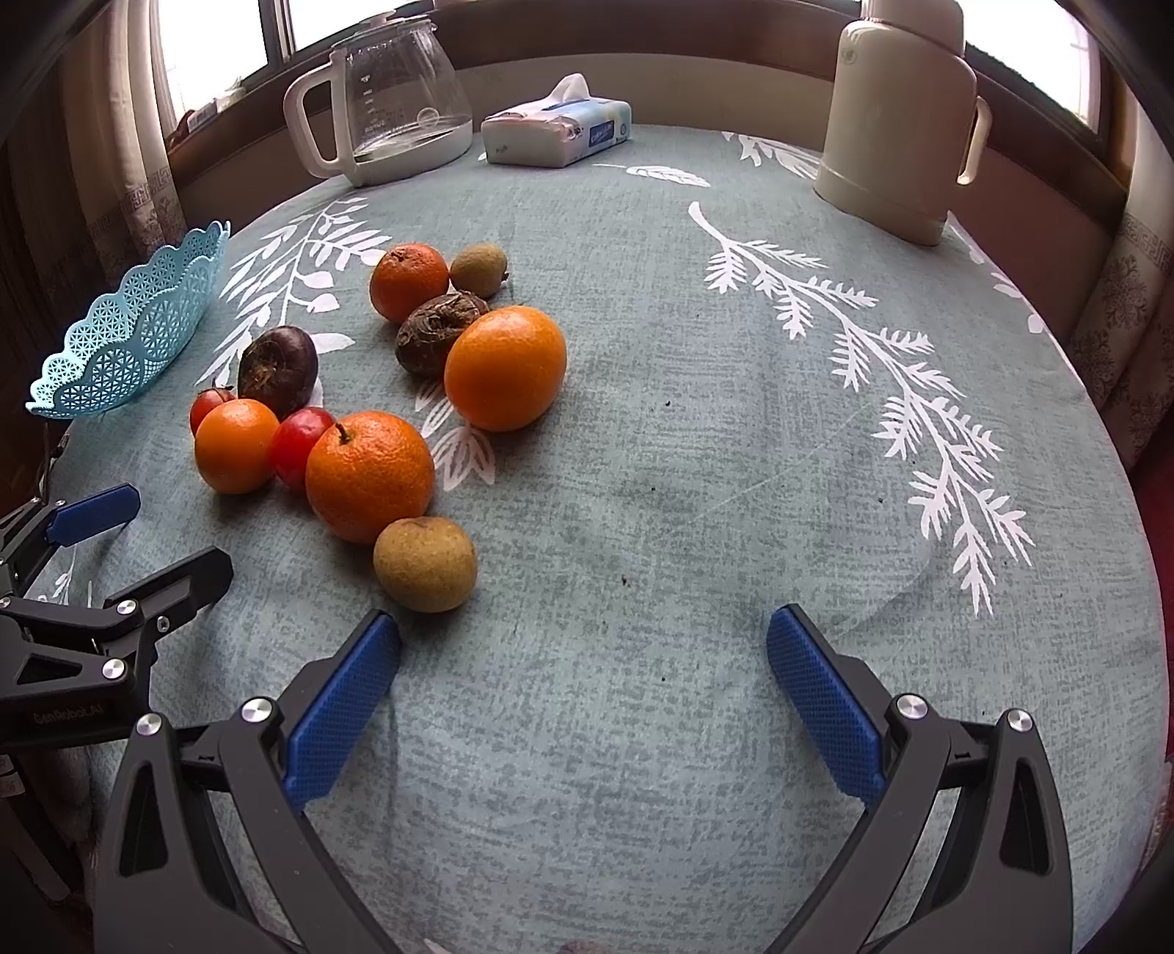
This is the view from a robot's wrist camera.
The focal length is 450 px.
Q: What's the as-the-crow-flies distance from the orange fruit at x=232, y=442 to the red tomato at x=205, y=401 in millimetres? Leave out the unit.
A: 56
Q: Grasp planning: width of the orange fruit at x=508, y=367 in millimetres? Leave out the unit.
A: 42
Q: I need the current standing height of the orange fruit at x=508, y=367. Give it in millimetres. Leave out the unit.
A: 32
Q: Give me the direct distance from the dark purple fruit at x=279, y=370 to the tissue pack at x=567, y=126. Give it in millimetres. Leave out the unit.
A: 311
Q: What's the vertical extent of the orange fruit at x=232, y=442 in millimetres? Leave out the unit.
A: 29
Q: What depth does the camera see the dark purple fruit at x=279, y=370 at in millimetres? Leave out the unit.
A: 155
